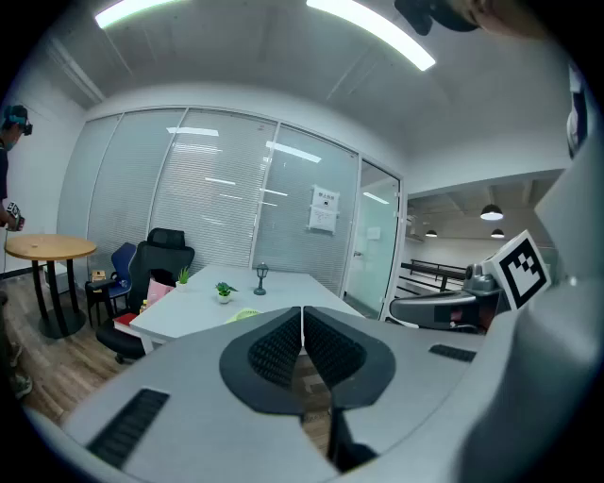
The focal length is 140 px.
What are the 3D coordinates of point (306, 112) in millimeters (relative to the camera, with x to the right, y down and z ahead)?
(71, -1625, 1462)

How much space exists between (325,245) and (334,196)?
23.25 inches

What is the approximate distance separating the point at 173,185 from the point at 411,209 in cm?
470.3

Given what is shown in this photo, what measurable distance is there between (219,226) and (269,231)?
487 mm

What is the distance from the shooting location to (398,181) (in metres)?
2.093

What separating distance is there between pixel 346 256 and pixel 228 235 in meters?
1.359

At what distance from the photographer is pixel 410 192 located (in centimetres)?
204.9

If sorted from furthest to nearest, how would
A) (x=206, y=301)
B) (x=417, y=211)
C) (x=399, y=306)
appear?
(x=417, y=211) > (x=206, y=301) > (x=399, y=306)

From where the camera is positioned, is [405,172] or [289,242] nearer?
[289,242]

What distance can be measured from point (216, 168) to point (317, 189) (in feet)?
3.553

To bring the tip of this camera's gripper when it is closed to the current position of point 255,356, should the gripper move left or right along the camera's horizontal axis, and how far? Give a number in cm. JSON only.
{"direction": "left", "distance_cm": 3.0}

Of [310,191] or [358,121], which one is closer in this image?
[310,191]

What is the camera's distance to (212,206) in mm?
1211

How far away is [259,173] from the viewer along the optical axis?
134.2cm

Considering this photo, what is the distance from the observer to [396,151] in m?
1.990

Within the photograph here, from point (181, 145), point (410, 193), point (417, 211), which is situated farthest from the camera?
point (417, 211)

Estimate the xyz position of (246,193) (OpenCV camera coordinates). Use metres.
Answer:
(-0.528, -0.451, 1.314)

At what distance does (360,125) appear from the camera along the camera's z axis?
1735 mm

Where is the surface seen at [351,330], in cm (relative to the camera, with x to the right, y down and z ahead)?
(2.9, 5.2, 7.0)

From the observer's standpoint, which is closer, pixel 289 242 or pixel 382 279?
pixel 289 242

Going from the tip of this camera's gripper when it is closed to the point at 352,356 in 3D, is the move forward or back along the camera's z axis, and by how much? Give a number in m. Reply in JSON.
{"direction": "back", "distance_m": 0.052}

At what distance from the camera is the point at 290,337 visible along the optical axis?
0.091 m

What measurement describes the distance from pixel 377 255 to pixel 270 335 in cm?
229.6

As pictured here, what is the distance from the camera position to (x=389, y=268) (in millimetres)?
2104

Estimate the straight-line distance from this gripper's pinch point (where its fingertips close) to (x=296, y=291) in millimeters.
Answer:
917

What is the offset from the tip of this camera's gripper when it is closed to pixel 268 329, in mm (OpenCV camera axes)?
(-27, 1, -34)

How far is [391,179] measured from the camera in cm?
207.4
